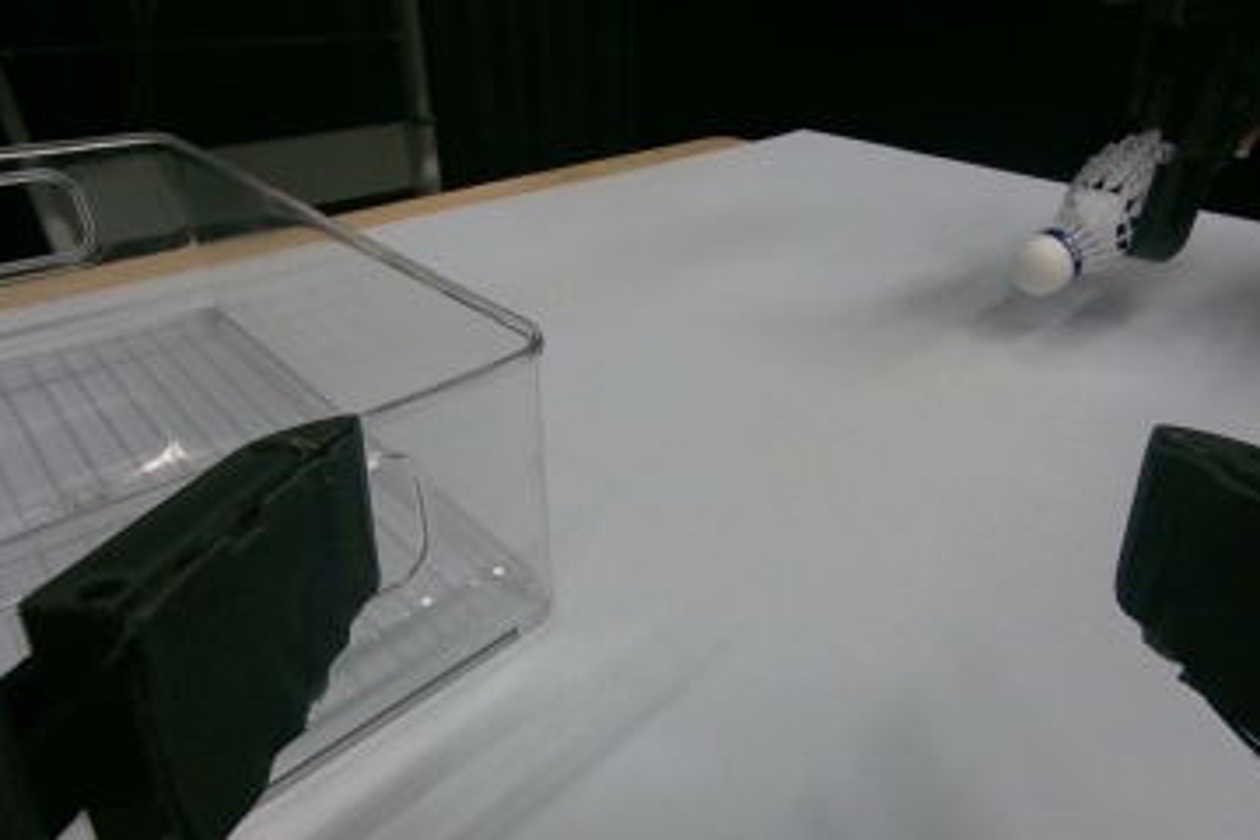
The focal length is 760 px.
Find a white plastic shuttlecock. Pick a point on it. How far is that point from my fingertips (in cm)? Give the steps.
Where the fingertips would meet: pixel (740, 471), depth ≈ 11.4 cm
White plastic shuttlecock: pixel (1079, 246), depth ≈ 32.6 cm
Forward = object depth - fingertip depth = 32.6 - 11.4 = 21.2 cm
Right of the fingertips ≈ 16.5 cm
Down from the fingertips ≈ -8.3 cm
Straight-line distance = √(forward² + right² + down²) = √(21.2² + 16.5² + (-8.3)²) = 28.1 cm
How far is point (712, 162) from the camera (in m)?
0.61
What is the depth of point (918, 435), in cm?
27.9
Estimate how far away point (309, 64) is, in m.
1.68
